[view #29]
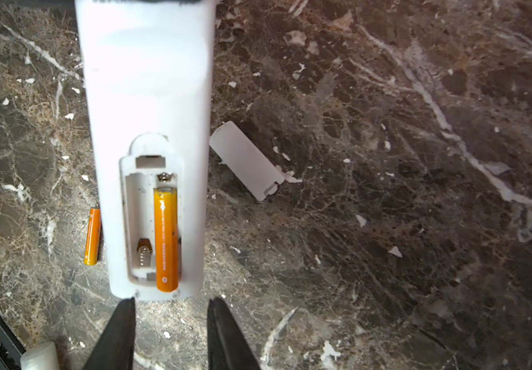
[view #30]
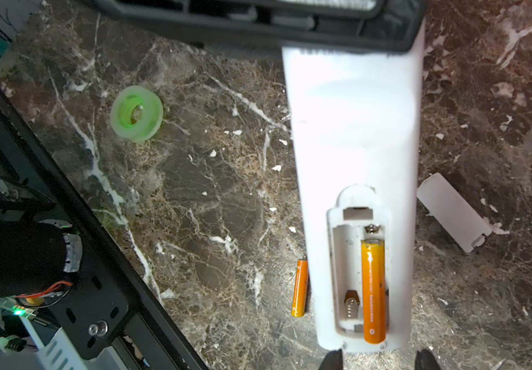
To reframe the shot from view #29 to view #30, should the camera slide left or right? left
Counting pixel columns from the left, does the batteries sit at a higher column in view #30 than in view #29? yes
